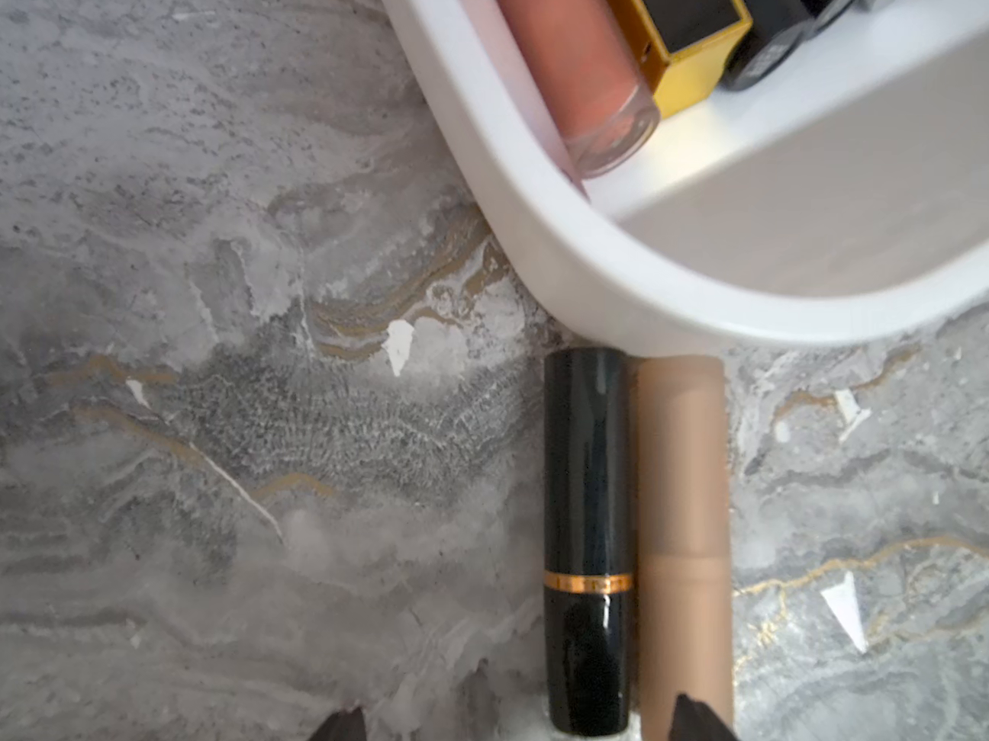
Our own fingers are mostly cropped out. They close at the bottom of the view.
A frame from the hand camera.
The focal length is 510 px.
Q: what in-plane offset gets the end effector aligned with the black gold-banded lipstick at (589, 469) in the wrist cam view
(in centimeters) Answer in a sentence.
A: Shift it 1.5 cm right and 3.2 cm up.
Q: In its own camera frame, must the tool tip rise or drop to point straight at the shallow white plastic storage box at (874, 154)? Answer in a sentence.
A: It has to go up to point at the shallow white plastic storage box.
Q: How far is it, along the gripper's heading, from the fingertips to the shallow white plastic storage box, in centimeters? Tell me briefly.
A: Still 8.9 cm.
Q: Compute the lateral displacement of the shallow white plastic storage box from the center of the fingertips. (in centimeters) Tell me briefly.
A: From here, 9.4 cm right.
Q: Along the gripper's pointing direction, would the black gold-banded lipstick at (589, 469) lie beyond a 5 cm advance? Write 1 for yes and 0 for no.
A: 0
Q: What is the remaining forward travel for the fingers to reach the tan cylindrical tube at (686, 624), in centimeters? Tell me briefly.
A: About 1.8 cm.
